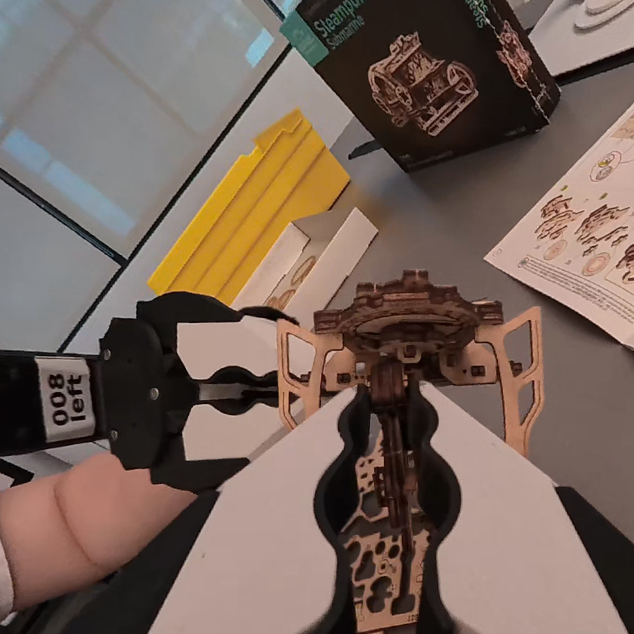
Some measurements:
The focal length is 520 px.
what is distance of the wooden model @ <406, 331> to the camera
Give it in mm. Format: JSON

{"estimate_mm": 145}

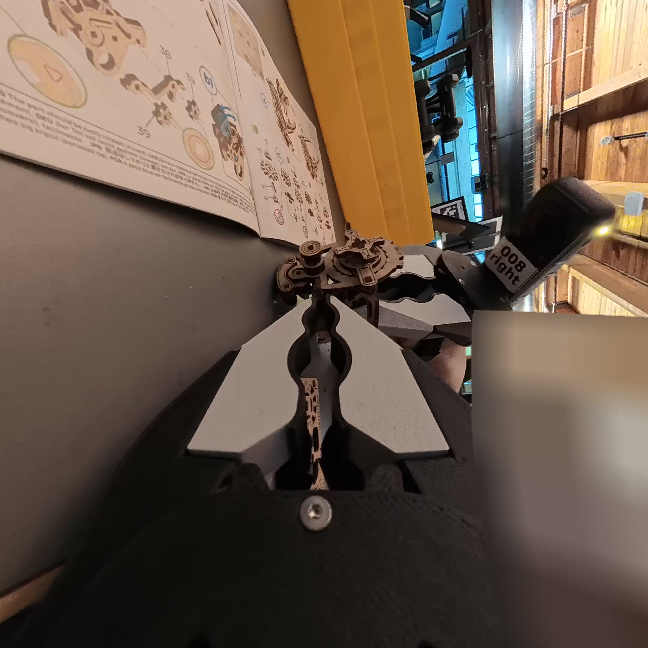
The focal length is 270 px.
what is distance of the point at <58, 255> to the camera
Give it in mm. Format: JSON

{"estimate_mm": 69}

